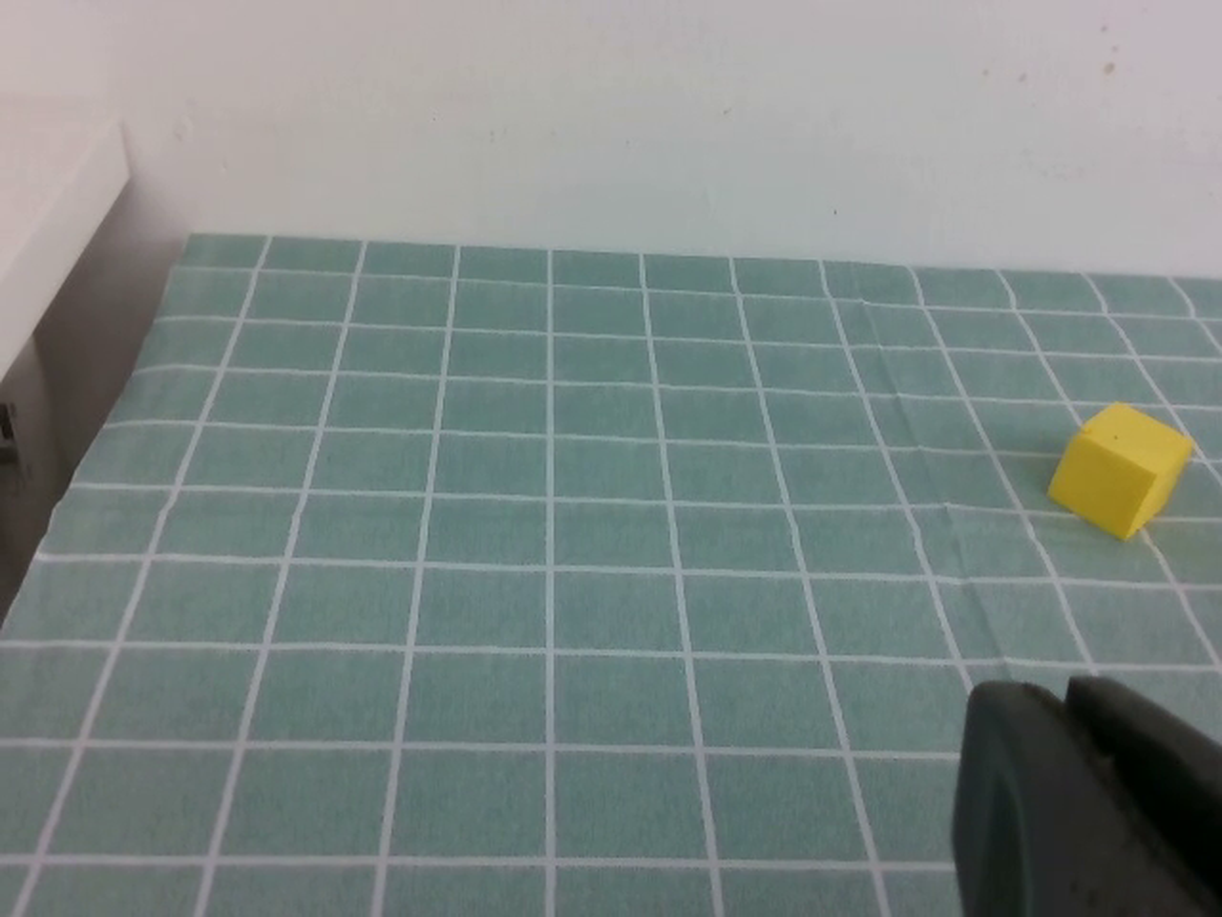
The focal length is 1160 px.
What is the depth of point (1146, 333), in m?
0.61
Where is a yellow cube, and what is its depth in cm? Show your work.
Position in the image: (1117, 472)
Opposite edges: (1091, 520), (1148, 417)
Apparent size = √((1148 − 1091)² + (520 − 417)²) = 118 px
True size ≈ 4.8 cm
Distance from the camera = focal length × true size / apparent size = 1160 × 4.8 / 118 = 47.2 cm
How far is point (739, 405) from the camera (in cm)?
52.9
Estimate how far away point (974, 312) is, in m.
0.61
